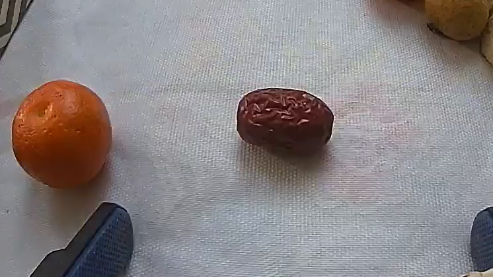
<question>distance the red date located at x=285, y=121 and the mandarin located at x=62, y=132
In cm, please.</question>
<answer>Approx. 6.5 cm</answer>
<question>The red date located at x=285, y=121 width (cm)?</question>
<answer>Approx. 1.9 cm</answer>
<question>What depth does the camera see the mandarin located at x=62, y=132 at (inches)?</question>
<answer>Approx. 3.9 in</answer>
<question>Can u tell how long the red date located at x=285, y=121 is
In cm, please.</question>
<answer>Approx. 2.9 cm</answer>
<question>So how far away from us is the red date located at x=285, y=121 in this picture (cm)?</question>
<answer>Approx. 11.6 cm</answer>
